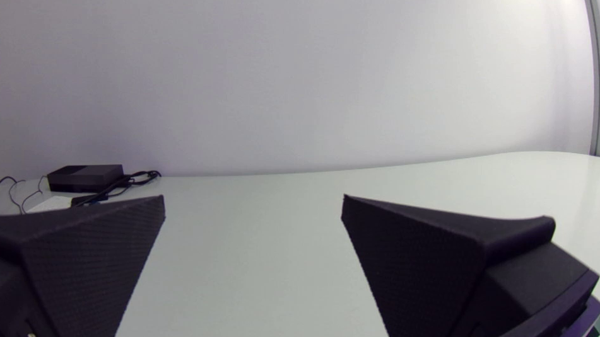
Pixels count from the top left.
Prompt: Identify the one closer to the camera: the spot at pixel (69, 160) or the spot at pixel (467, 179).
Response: the spot at pixel (467, 179)

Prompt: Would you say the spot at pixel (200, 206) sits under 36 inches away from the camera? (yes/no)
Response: yes

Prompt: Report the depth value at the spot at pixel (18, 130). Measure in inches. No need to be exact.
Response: approx. 28 inches

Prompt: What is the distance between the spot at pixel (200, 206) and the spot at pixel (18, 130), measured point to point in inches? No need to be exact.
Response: approx. 36 inches

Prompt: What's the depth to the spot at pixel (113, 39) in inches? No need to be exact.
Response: approx. 26 inches

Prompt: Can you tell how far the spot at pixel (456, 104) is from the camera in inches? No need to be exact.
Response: approx. 31 inches

